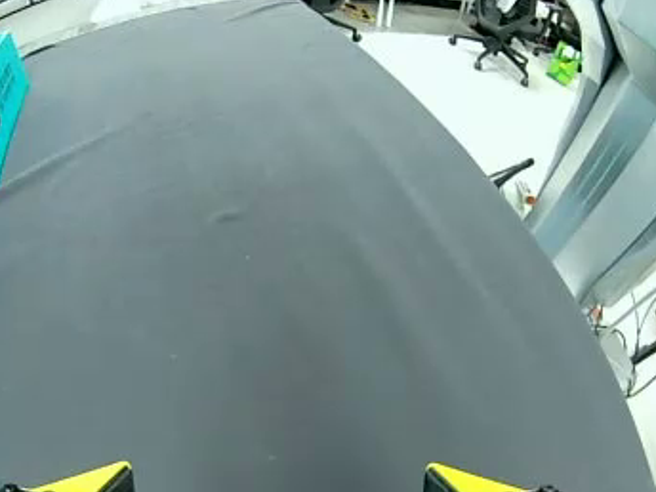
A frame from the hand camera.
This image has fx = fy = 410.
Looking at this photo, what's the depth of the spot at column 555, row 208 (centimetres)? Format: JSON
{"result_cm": 71.0}

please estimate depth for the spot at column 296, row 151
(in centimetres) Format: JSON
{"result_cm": 50.2}

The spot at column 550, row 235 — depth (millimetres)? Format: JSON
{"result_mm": 738}

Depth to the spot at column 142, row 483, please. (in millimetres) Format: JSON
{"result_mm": 247}

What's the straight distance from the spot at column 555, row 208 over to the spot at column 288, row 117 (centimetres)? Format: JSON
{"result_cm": 53.6}

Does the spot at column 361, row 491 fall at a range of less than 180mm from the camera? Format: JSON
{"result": false}

